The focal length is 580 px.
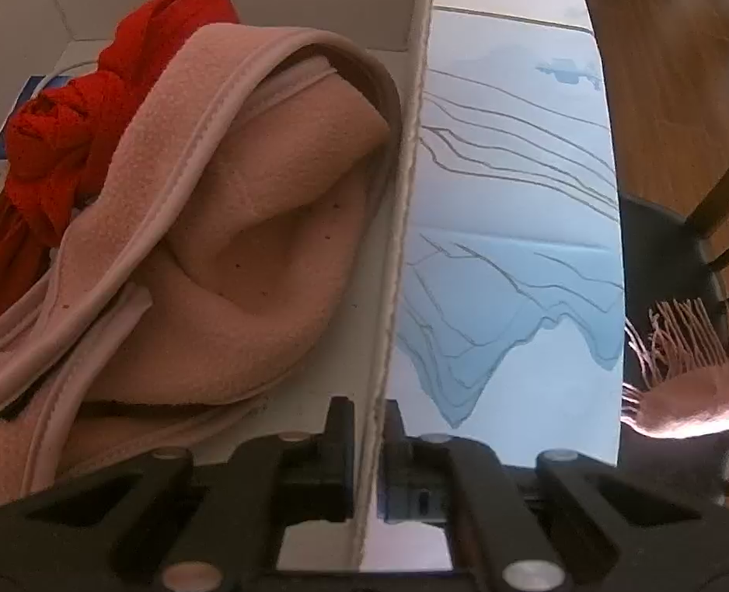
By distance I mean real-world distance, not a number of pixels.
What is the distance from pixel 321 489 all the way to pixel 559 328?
16.2 cm

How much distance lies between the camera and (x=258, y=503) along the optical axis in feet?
0.240

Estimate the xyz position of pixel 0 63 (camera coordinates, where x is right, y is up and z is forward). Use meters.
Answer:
(-0.182, 0.114, 0.229)

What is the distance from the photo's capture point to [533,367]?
21.8 centimetres

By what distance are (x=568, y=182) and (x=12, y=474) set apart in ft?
0.819

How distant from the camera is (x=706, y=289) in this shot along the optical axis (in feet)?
2.024

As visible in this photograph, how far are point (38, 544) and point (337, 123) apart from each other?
167 mm

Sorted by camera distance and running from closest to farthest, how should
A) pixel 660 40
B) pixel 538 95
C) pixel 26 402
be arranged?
pixel 26 402 < pixel 538 95 < pixel 660 40

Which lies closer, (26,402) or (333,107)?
(26,402)

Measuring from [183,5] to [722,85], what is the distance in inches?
61.56

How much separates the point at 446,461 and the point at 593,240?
7.08 inches

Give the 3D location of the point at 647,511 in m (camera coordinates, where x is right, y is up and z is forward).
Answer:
(0.039, -0.031, 0.070)

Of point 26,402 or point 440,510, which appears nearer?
point 440,510

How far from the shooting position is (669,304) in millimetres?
616

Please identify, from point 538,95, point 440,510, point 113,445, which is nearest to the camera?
point 440,510

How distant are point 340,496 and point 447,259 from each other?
0.159 meters

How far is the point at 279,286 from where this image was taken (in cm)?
19.2

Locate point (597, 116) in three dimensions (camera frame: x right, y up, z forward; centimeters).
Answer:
(11.8, 9.0, 26.7)

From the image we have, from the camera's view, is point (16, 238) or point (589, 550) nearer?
point (589, 550)

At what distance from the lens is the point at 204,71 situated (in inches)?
6.52

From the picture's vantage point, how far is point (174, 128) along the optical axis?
161mm

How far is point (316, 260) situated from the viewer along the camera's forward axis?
20.0 centimetres

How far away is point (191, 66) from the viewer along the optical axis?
16.7cm
